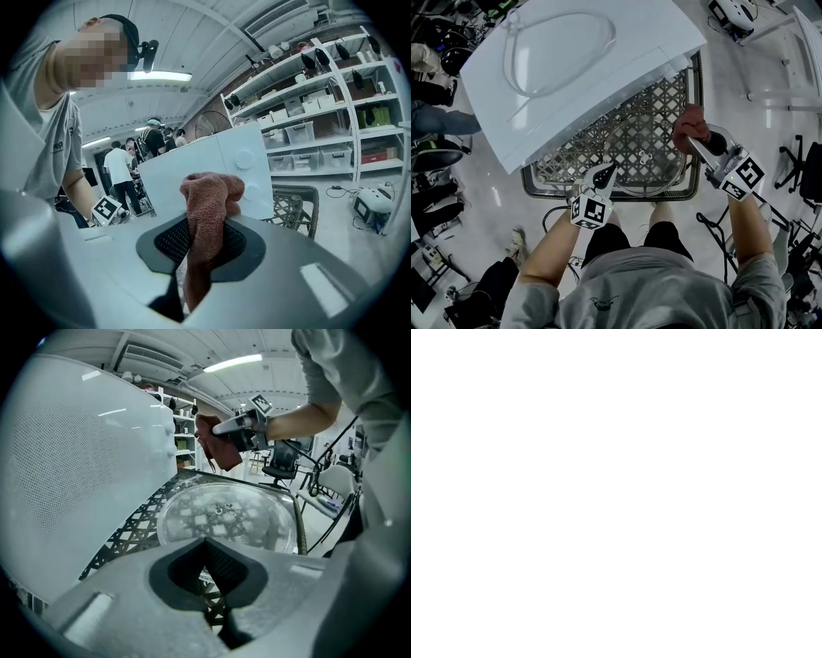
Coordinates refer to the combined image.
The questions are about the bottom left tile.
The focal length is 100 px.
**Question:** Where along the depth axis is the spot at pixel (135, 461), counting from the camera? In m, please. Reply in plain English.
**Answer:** The spot at pixel (135, 461) has a depth from the camera of 0.176 m.

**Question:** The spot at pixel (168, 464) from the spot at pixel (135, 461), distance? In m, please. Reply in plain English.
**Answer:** distance from the spot at pixel (168, 464) to the spot at pixel (135, 461) is roughly 0.133 m

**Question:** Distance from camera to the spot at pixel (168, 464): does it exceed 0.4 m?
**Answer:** Nope

